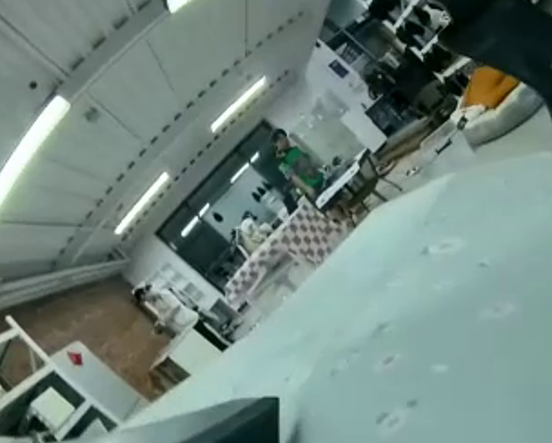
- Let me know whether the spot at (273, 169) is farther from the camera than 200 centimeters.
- Yes.
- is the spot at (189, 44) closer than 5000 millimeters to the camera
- Yes.
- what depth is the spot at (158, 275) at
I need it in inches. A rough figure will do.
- That's 190 inches.
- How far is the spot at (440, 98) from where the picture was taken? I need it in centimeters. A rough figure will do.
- The spot at (440, 98) sits about 314 centimeters away.
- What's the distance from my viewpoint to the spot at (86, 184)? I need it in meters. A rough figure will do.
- That's 3.10 meters.
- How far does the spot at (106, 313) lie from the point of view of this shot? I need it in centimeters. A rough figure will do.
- It's about 388 centimeters away.
